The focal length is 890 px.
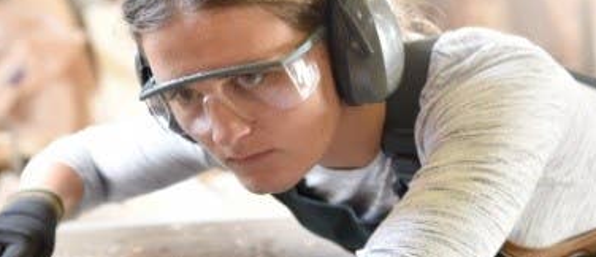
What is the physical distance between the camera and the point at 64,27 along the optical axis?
157 inches

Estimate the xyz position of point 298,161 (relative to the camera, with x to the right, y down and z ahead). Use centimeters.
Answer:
(0, 4, 113)

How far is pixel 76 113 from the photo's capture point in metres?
3.93

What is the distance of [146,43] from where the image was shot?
43.1 inches

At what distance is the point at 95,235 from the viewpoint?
1.56 metres

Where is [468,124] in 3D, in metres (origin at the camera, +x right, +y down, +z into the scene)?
(0.19, 0.00, 1.04)

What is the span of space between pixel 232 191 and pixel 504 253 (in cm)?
197

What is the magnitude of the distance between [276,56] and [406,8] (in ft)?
1.76

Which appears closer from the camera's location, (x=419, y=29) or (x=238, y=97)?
(x=238, y=97)

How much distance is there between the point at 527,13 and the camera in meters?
4.07

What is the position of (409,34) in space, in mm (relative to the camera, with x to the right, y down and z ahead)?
(169, -143, 1381)

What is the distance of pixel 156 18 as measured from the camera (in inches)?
41.9

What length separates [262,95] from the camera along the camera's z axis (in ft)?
3.47

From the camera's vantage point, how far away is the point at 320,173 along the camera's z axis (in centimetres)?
138

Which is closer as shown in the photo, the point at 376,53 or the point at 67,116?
the point at 376,53

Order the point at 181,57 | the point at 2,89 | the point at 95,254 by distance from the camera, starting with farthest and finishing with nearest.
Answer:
1. the point at 2,89
2. the point at 95,254
3. the point at 181,57

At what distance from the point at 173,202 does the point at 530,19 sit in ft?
6.27

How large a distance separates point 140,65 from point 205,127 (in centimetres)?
15

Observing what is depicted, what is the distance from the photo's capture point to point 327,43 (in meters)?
1.12

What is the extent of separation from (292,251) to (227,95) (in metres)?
0.51

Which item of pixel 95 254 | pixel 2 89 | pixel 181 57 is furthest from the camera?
pixel 2 89

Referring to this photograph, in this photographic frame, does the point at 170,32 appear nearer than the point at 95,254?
Yes

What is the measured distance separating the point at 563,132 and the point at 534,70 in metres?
0.10
